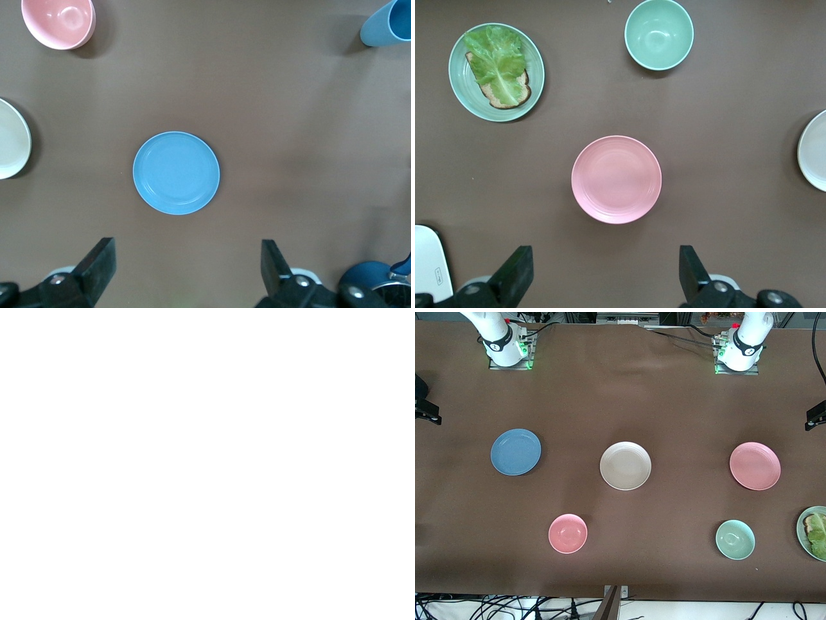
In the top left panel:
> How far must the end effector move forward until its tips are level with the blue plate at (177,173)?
Only counting the approach direction, the blue plate at (177,173) is forward of the fingertip plane by 419 mm.
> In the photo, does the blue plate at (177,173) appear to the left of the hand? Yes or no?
yes
